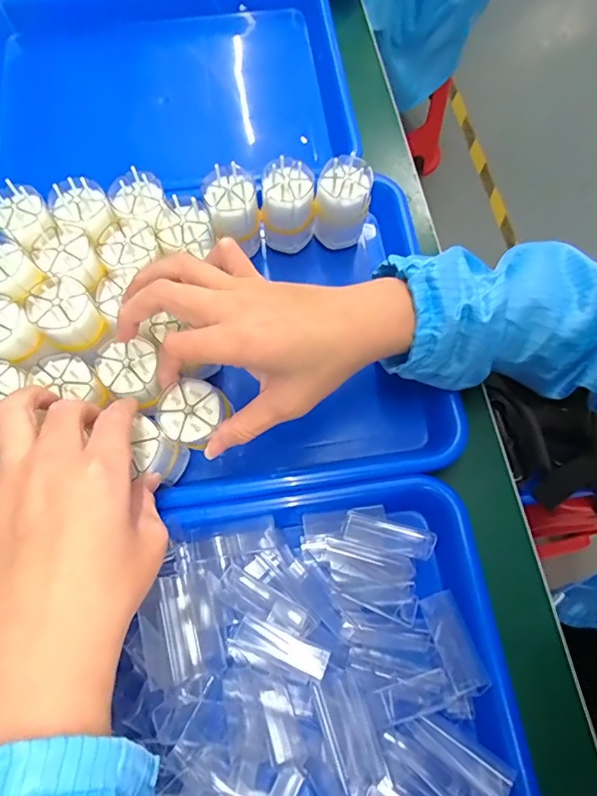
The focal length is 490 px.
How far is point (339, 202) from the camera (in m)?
0.357
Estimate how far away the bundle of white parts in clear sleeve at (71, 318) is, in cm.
32.2
